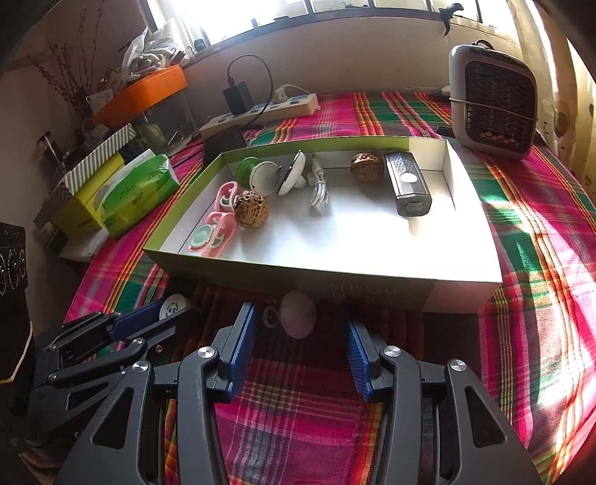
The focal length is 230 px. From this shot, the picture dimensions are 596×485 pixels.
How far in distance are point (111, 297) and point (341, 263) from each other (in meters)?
0.249

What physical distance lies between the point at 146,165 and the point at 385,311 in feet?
1.158

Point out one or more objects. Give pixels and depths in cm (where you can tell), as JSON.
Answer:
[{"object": "small heater", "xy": [492, 101]}, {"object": "small pinkish round knob", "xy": [298, 314], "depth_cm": 11.3}, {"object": "pink case", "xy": [216, 235], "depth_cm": 17.3}, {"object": "white cable", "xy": [319, 187]}]

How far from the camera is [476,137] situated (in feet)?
0.577

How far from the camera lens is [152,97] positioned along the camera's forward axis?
35.5cm

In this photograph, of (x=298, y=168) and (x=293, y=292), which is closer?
(x=293, y=292)

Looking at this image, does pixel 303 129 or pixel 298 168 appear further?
pixel 303 129

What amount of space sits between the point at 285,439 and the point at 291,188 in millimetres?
200

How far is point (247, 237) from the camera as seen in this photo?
0.614 ft

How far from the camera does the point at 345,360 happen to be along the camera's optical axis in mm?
110

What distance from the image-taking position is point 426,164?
7.11 inches

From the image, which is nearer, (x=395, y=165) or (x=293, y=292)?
(x=293, y=292)

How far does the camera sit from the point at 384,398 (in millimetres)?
64

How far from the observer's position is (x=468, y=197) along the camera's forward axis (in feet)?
0.389

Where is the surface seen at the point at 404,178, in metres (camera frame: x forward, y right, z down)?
(0.153, 0.081, -0.054)

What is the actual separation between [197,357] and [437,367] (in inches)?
3.63

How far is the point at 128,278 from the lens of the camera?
0.203 meters

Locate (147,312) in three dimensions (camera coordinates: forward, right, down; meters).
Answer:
(0.136, -0.107, 0.044)
